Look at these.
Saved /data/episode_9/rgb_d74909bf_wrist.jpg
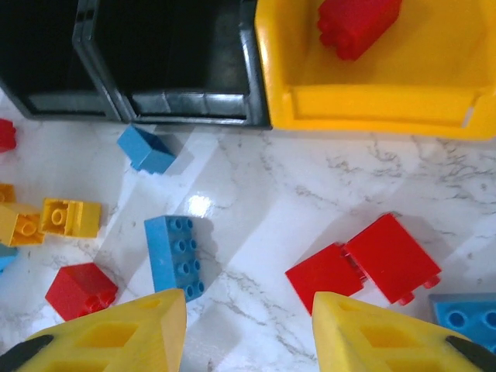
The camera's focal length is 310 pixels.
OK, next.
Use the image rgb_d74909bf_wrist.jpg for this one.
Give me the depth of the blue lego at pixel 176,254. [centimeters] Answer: 21.5 cm
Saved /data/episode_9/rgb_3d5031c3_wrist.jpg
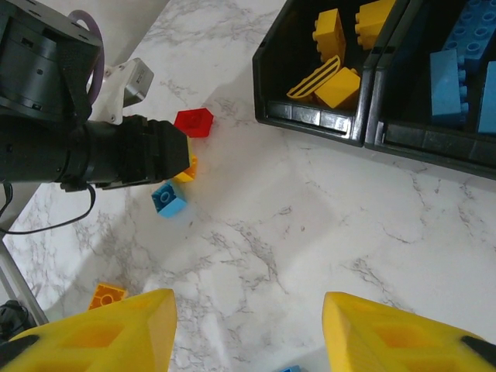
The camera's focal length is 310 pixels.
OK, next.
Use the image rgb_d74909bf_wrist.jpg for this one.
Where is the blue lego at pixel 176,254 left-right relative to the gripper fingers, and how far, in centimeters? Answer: left: 5.2 cm
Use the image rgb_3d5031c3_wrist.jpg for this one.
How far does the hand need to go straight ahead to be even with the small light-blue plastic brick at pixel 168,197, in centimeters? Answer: 24.9 cm
